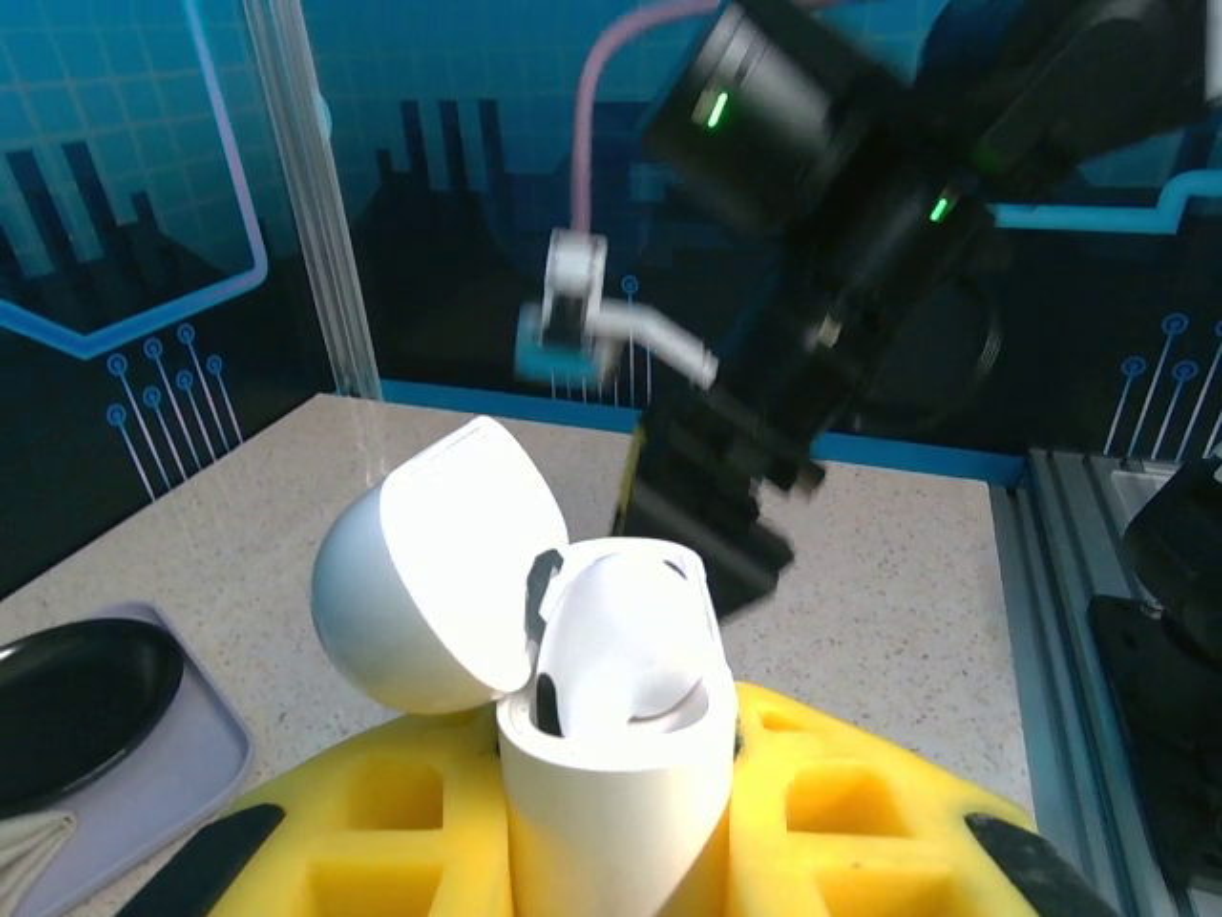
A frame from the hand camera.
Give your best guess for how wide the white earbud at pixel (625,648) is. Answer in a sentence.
I'd put it at 0.016 metres.

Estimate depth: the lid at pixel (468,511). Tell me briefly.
Roughly 0.072 metres.

